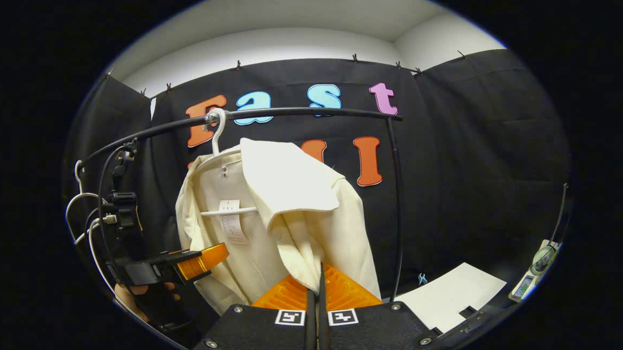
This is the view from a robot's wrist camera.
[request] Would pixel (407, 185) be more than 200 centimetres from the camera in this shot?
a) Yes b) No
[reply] b
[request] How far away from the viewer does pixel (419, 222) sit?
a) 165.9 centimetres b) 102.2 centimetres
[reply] b
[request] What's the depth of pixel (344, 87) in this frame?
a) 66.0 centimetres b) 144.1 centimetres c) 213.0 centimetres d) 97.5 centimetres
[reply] d
